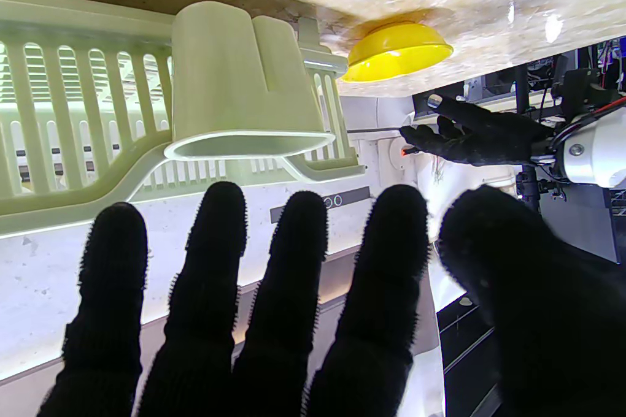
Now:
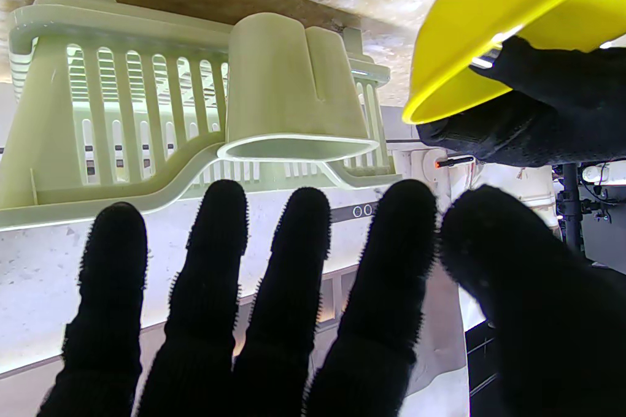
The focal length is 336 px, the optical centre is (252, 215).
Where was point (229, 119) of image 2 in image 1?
[175, 116]
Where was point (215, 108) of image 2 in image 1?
[162, 104]
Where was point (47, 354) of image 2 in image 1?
[11, 371]
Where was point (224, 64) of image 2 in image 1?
[169, 58]
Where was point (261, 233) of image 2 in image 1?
hidden
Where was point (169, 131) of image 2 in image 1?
[112, 131]
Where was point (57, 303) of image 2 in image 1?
[17, 317]
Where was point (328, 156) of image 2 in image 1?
[286, 151]
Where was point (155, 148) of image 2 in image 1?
[97, 150]
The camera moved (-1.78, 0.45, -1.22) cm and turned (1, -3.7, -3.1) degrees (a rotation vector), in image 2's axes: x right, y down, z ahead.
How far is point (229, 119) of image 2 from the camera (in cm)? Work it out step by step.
Match in image 1: (175, 116)
Lens distortion: small
Corrected for the turn = (175, 116) rotated by (-1, 3.7, 3.1) degrees = (203, 120)
Shift in x = 203 − 229 = -26 px
Pixels from centre = 203 − 252 = -49 px
Depth = (focal length × move right − pixels from centre × move ahead) / shift = (336 × (-1.78) − (-49) × (-1.22)) / (-26) = (-598.08 − 59.78) / (-26) = -657.86 / (-26) = 25.3 cm
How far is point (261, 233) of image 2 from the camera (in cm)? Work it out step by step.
Match in image 1: hidden, so can't triangulate
Depth ≈ 72.5 cm
